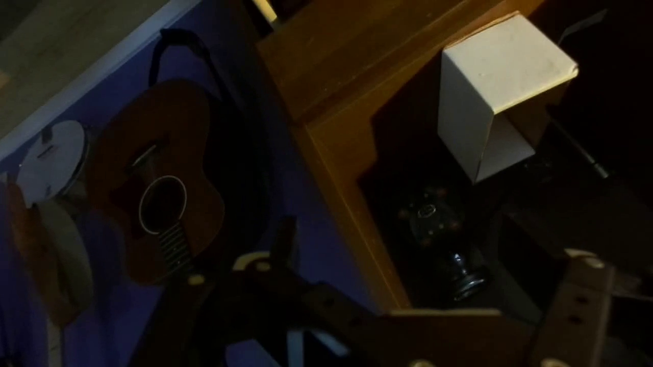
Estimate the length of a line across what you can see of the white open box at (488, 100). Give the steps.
Physical span ≈ 15.6 cm
Edges: (438, 128), (570, 57)
Span in the image = √((570 - 438)² + (128 - 57)²) = 150 px
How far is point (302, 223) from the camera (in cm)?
79.2
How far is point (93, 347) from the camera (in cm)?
91.3
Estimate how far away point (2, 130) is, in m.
1.416
